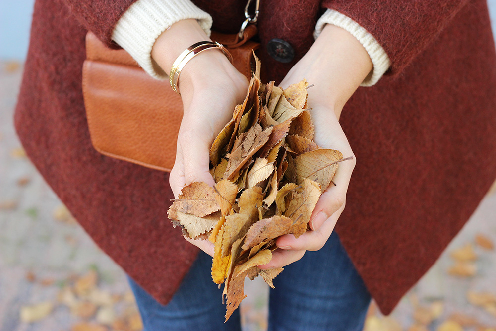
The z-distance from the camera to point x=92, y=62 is 68.9 centimetres.
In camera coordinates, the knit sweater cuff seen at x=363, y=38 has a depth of 58.7 centimetres.
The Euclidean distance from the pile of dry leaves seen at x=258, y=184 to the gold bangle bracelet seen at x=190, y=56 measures 13.3 centimetres.
